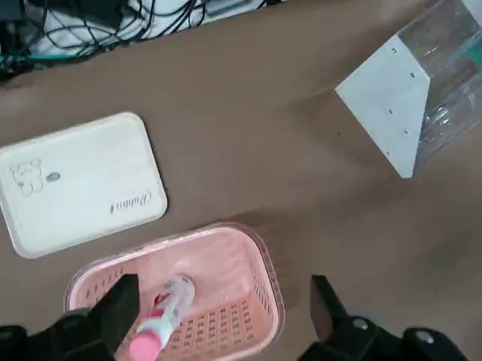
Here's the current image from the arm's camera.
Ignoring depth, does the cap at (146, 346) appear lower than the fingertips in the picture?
Yes
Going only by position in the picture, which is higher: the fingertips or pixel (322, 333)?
The fingertips
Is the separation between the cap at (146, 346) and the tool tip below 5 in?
No
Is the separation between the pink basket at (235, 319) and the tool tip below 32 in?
Yes
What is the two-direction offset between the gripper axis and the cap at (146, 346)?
Left 4.6 in, then down 7.1 in
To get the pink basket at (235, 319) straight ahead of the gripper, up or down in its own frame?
Down
